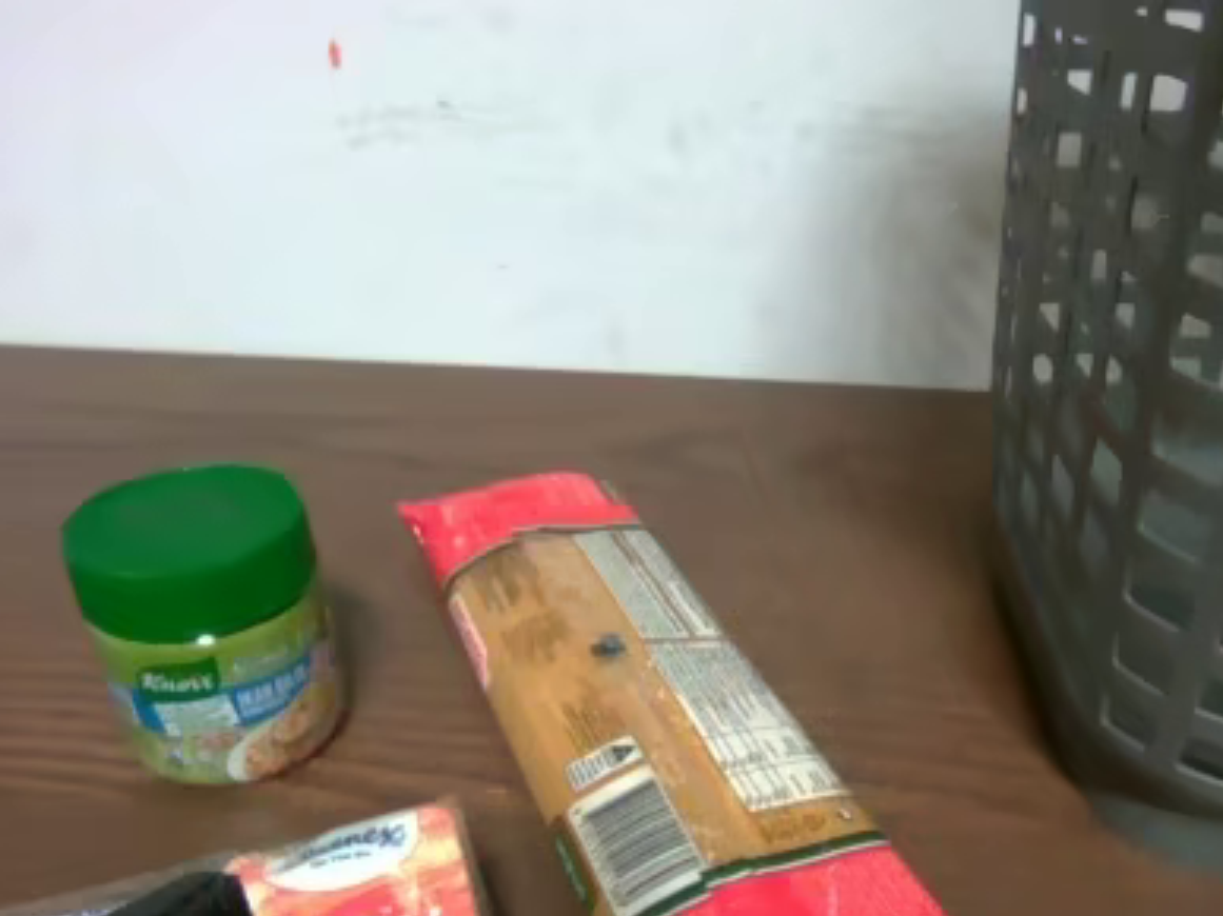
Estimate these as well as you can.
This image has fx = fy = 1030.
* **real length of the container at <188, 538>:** 10 cm.
